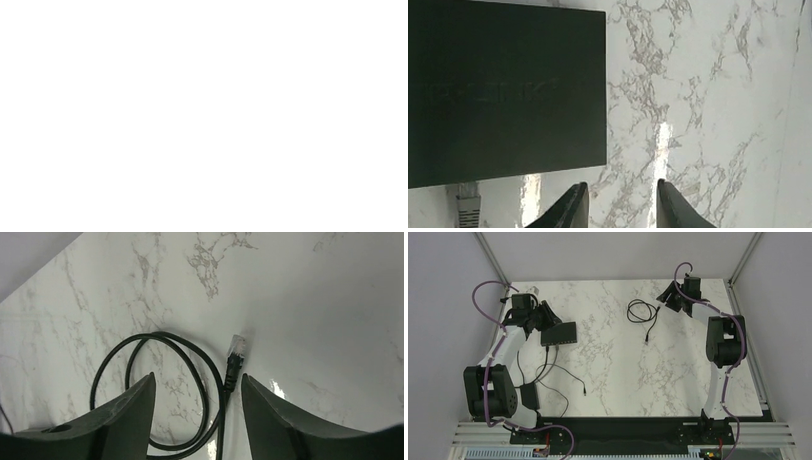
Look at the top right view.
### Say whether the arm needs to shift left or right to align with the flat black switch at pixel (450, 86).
left

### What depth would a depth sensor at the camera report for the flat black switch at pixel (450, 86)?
roughly 0.220 m

